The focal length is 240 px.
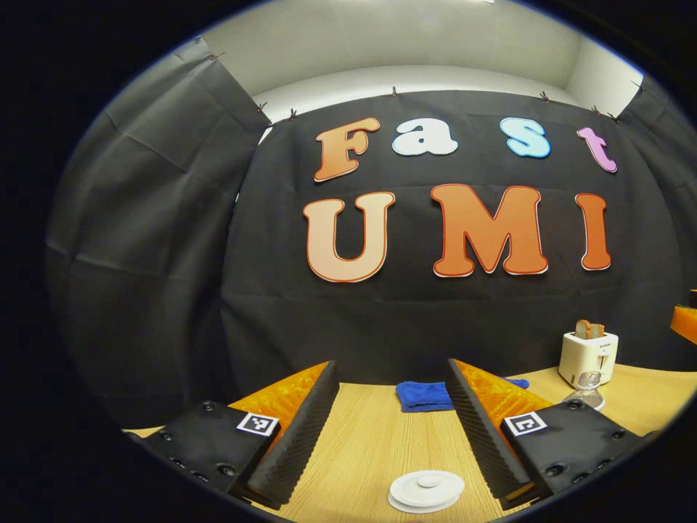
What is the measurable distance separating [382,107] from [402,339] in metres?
1.061

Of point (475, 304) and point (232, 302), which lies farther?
point (232, 302)

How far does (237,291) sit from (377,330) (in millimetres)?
524

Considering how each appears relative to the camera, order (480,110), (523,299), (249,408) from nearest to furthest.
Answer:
(249,408)
(523,299)
(480,110)

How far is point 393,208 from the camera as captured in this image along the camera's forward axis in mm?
705

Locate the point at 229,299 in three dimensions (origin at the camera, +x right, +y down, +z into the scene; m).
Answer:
(-0.445, 0.153, 0.771)

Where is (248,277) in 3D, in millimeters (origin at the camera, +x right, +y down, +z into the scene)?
(-369, 62, 798)

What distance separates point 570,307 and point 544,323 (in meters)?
0.113

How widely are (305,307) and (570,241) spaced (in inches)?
35.94

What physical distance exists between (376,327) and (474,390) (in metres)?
0.602

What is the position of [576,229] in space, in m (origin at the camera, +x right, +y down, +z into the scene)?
(0.711, -0.124, 0.461)

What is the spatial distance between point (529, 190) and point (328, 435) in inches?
36.39

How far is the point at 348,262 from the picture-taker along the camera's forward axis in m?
0.730

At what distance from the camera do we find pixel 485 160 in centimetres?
61.1

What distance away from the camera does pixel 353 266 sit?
2.367ft

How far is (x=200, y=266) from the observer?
0.672 m

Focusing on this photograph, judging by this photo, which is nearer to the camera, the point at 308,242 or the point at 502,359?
the point at 502,359

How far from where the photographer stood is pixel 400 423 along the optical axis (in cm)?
39.0

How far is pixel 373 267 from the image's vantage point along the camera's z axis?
0.697 meters

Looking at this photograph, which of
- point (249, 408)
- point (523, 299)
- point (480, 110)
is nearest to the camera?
point (249, 408)

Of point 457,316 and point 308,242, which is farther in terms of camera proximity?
point 308,242

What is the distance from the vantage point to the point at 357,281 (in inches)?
27.93

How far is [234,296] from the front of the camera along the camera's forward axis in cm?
77.6
